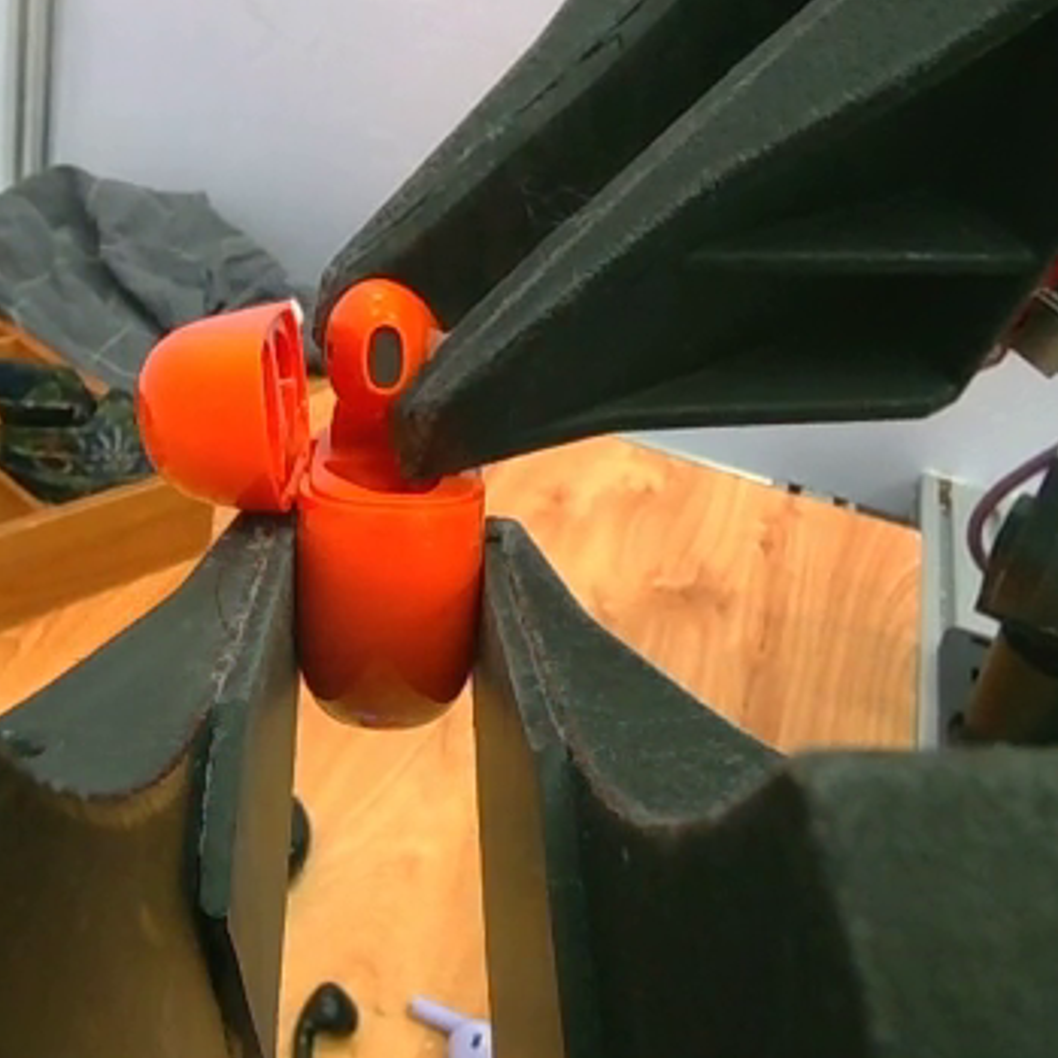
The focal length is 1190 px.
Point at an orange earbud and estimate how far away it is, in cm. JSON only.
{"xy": [386, 544], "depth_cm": 11.9}
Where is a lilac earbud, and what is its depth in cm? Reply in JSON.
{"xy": [468, 1056], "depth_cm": 34.7}
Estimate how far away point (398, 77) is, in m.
0.85
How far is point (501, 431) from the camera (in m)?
0.13
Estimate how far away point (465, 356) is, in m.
0.12
